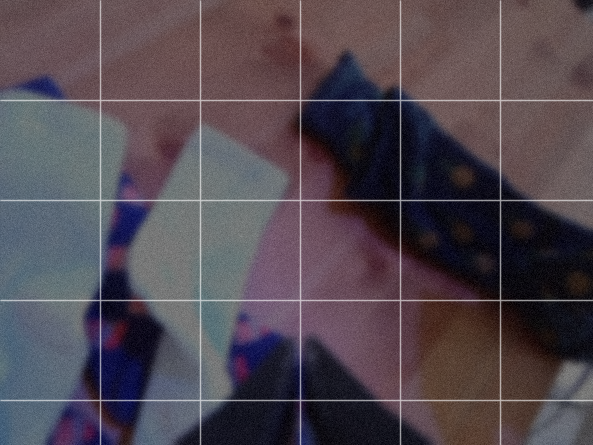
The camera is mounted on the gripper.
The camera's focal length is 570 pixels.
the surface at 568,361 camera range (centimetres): 42.1
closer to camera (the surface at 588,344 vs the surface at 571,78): surface at 588,344
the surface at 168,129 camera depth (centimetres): 35.9
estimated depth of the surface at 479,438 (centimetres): 36.5
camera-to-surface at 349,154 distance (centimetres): 39.2
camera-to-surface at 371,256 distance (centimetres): 38.6
